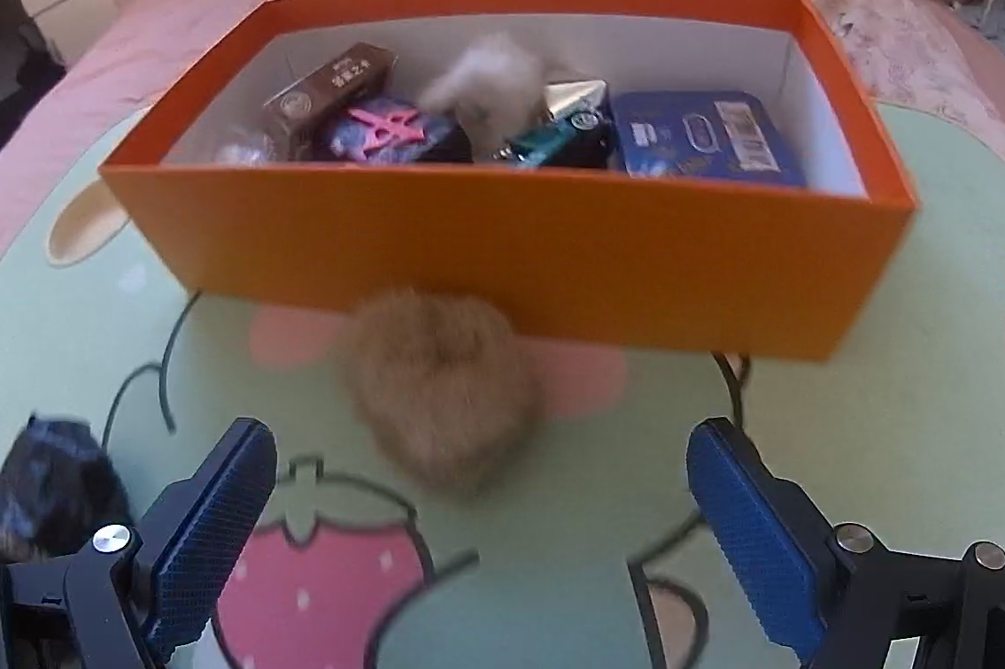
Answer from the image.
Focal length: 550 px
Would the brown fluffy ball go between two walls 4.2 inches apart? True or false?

True.

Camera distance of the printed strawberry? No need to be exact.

5 inches.

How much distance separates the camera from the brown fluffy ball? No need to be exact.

5 inches.

